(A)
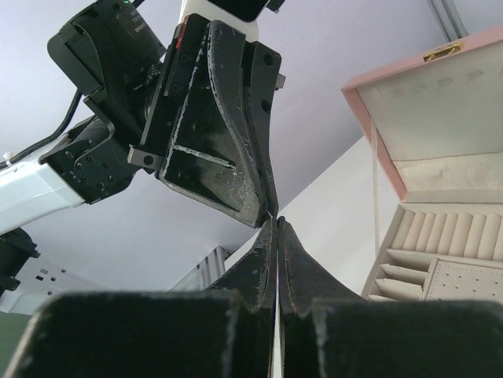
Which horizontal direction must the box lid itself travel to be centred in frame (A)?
left
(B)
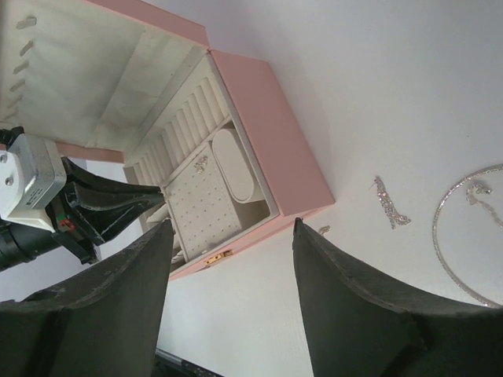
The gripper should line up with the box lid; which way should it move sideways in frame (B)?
left
